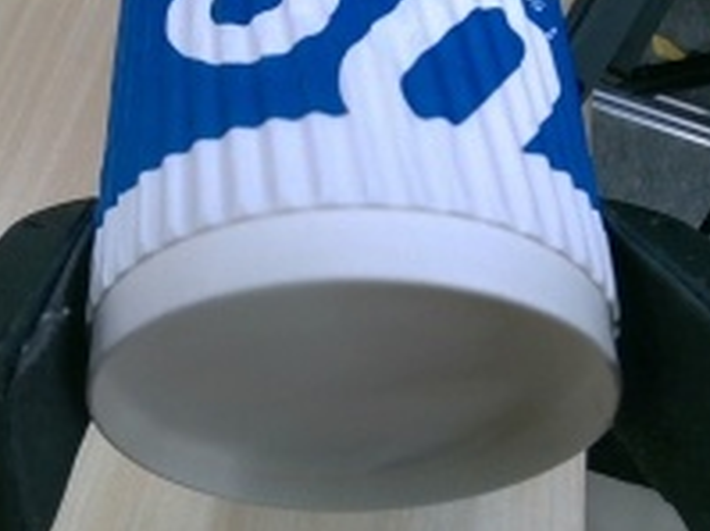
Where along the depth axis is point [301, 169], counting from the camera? 6.8 centimetres
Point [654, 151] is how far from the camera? 130.0 centimetres
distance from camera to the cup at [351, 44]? 7.4 centimetres
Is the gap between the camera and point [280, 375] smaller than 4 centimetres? No
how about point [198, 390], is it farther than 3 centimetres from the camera Yes
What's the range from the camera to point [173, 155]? 7.3 centimetres
